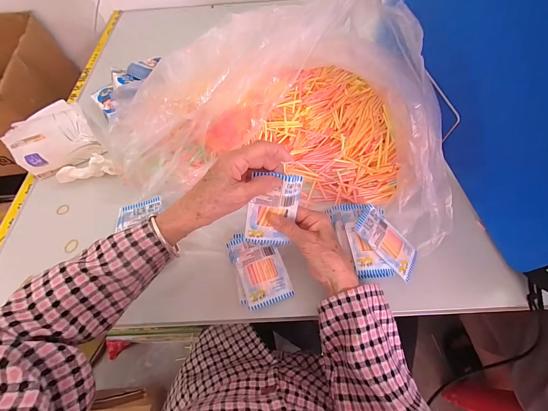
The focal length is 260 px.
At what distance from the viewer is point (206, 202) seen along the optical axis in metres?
0.265

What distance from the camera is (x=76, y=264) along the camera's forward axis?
0.254 m

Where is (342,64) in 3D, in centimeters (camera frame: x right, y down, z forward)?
(10.5, -21.6, 40.1)

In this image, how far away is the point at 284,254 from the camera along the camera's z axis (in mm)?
416

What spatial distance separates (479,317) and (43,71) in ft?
4.266

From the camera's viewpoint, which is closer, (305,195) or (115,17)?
(305,195)

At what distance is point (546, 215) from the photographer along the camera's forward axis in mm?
338

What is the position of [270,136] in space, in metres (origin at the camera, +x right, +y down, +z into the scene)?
(-0.007, -0.130, 0.491)

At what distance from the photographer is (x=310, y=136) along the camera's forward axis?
0.475 metres

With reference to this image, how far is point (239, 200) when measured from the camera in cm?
28.1

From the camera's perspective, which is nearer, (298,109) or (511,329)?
(298,109)

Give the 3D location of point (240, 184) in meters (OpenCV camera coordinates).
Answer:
(-0.036, -0.023, 0.282)

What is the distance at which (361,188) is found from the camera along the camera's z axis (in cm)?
43.8

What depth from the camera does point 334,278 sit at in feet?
1.032

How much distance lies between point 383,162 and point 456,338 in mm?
791

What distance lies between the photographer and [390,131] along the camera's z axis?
0.438 meters

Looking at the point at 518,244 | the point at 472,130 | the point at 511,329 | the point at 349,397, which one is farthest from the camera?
the point at 511,329

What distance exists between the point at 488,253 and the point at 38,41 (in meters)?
1.115

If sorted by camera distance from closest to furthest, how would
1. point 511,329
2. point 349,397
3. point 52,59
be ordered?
point 349,397 → point 511,329 → point 52,59

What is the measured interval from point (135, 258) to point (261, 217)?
151mm

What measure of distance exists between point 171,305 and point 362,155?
394mm

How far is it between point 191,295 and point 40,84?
2.327 ft

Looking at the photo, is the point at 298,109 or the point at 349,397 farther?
the point at 298,109
